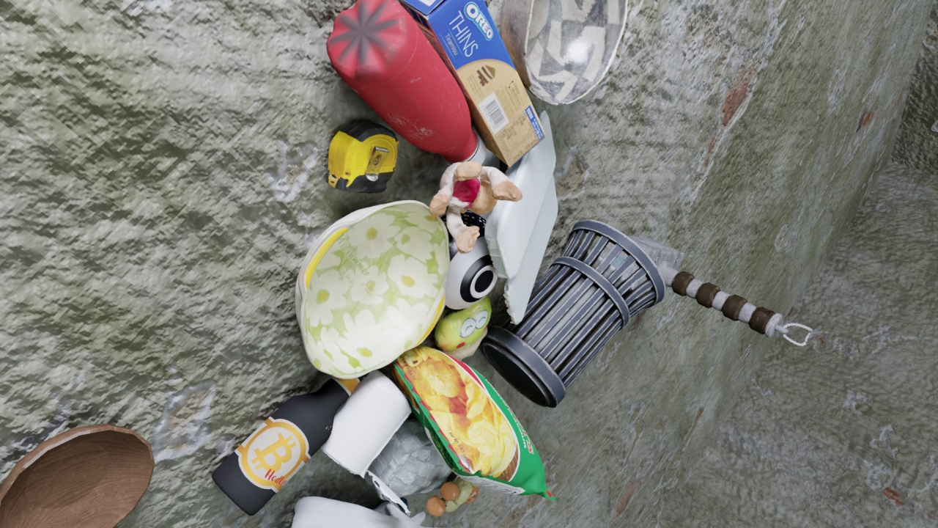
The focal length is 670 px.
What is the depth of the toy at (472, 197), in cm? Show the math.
Opposite edges: (518, 187), (457, 248)
Real size across the view ≈ 8.7 cm
Apparent size = √((518 - 457)² + (248 - 187)²) = 86 px
Distance = focal length × real size / apparent size = 670 × 8.7 / 86 = 67.8 cm
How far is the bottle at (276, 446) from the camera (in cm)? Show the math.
Opposite edges: (231, 501), (355, 378)
Real size across the view ≈ 17.8 cm
Apparent size = √((355 - 231)² + (501 - 378)²) = 175 px
Distance = focal length × real size / apparent size = 670 × 17.8 / 175 = 68.1 cm
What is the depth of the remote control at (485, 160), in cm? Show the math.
Opposite edges: (474, 126), (489, 215)
Real size across the view ≈ 10.5 cm
Apparent size = √((489 - 474)² + (215 - 126)²) = 90 px
Distance = focal length × real size / apparent size = 670 × 10.5 / 90 = 78.2 cm
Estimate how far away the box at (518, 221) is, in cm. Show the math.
Opposite edges: (544, 111), (512, 323)
Real size across the view ≈ 25.8 cm
Apparent size = √((544 - 512)² + (323 - 111)²) = 214 px
Distance = focal length × real size / apparent size = 670 × 25.8 / 214 = 80.8 cm
